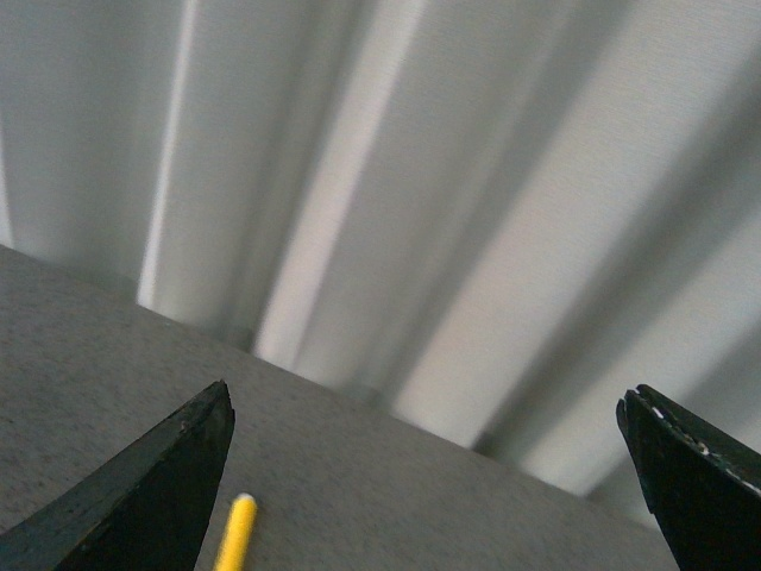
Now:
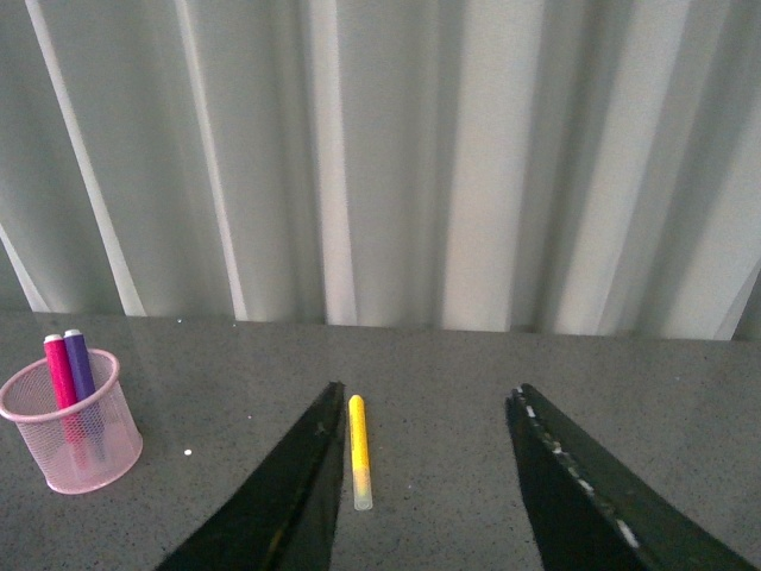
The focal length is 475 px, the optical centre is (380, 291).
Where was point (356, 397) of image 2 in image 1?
[246, 498]
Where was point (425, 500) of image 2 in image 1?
out of view
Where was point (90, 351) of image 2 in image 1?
out of view
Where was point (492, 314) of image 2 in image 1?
[461, 424]
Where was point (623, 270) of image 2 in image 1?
hidden
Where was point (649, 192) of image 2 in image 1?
[710, 362]
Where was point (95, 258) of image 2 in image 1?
out of view
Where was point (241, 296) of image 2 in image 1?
[153, 275]
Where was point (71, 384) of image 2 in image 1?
out of view
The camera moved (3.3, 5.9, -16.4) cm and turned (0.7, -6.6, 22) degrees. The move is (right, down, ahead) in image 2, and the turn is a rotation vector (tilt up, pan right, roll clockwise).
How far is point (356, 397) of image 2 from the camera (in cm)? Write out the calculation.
Same point in image 1: (246, 498)
Lens distortion: small
Without the rotation = (246, 498) rotated by (-0.7, 6.6, -22) degrees = (388, 526)
Disparity in y = 526 − 397 = 129 px
Pixels from centre = 526 − 291 = 235 px
Depth = (focal length × move down − pixels from centre × move ahead) ÷ disparity = (475 × 5.9 − 235 × (-16.4)) ÷ 129 = (2802.5 − (-3854)) ÷ 129 = 6656.5 ÷ 129 = 51.6 cm
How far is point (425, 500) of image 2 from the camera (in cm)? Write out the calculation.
Same point in image 1: out of view, so can't triangulate
Depth ≈ 40.9 cm
